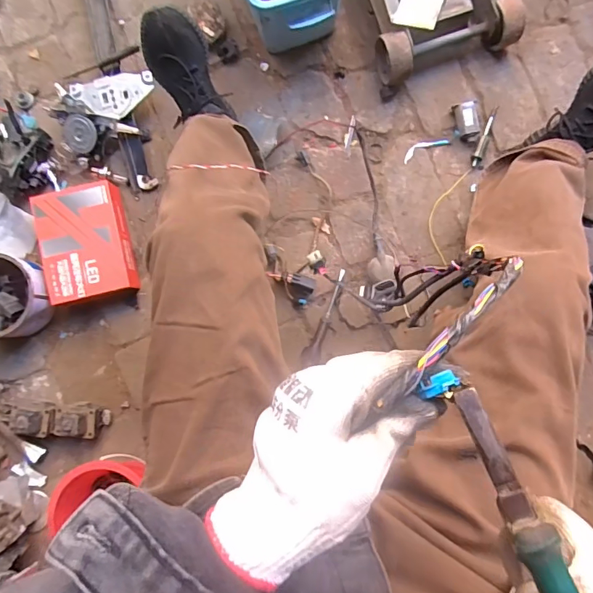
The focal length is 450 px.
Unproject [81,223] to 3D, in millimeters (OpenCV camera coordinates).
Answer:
(-395, -134, 824)

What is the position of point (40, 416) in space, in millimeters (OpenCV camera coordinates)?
(-469, 220, 823)

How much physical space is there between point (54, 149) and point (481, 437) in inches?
37.65

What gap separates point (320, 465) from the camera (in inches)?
8.85

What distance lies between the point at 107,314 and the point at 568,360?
77.7cm

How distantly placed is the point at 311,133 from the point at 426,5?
296 millimetres

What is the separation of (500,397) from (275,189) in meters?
0.578

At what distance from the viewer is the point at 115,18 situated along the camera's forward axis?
2.983ft

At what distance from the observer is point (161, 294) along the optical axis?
1.519ft

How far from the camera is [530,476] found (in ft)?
1.430

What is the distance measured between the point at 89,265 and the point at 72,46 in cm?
47.4

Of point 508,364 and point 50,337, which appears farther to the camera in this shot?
point 50,337

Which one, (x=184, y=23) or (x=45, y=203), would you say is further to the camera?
(x=45, y=203)

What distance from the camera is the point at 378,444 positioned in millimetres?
234

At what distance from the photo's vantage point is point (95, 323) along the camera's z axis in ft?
2.908

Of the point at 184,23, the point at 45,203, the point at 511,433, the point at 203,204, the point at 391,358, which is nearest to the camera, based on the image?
the point at 391,358

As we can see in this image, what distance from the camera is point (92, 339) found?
0.885 meters

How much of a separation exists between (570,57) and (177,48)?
732 mm

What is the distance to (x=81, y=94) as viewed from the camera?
2.827 ft

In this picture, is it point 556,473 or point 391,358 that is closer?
point 391,358

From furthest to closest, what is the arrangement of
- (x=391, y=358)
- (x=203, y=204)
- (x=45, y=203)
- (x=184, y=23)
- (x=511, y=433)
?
(x=45, y=203), (x=184, y=23), (x=203, y=204), (x=511, y=433), (x=391, y=358)

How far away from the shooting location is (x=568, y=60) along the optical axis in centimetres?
85.8

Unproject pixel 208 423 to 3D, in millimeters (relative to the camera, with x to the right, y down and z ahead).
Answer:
(-82, 119, 417)
